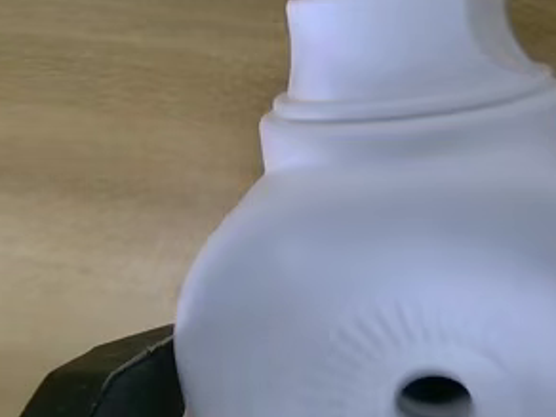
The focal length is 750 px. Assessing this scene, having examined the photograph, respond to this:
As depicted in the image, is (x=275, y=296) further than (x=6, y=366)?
No

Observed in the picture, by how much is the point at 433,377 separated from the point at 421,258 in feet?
0.052

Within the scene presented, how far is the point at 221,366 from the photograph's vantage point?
8.5cm

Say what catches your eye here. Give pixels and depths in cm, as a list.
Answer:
- white heater (438,400): 8.2 cm

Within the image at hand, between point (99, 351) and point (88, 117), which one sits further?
point (88, 117)

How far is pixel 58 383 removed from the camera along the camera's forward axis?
0.255 feet

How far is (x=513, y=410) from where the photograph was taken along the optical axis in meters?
0.078

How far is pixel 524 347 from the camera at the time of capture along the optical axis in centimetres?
7.6

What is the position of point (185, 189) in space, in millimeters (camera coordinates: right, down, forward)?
(-14, -3, 120)

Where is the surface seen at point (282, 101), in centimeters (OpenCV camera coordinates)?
(0.1, -1.3, 9.3)

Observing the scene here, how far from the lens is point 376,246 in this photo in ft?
0.255

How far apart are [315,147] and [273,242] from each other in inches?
0.52

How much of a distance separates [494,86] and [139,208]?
0.064m

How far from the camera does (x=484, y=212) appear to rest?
74mm

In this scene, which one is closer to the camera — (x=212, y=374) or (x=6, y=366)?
(x=212, y=374)

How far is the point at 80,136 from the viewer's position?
12.1 centimetres

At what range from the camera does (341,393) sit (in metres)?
0.082
